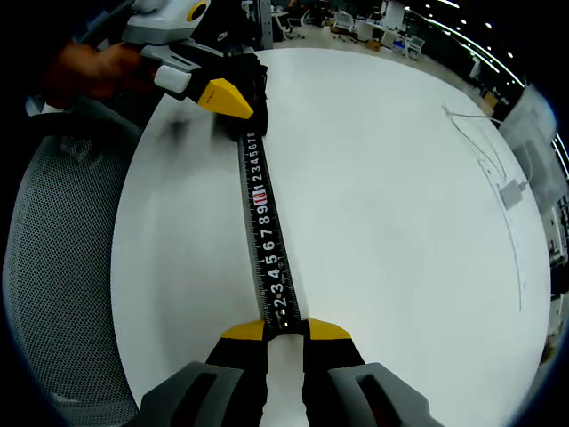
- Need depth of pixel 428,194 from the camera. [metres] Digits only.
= 0.152
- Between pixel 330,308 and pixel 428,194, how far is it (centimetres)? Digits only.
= 15.0
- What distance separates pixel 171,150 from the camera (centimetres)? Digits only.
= 18.2
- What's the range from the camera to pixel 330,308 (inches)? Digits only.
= 4.8
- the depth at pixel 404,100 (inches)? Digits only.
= 8.2
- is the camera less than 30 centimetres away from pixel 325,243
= Yes.
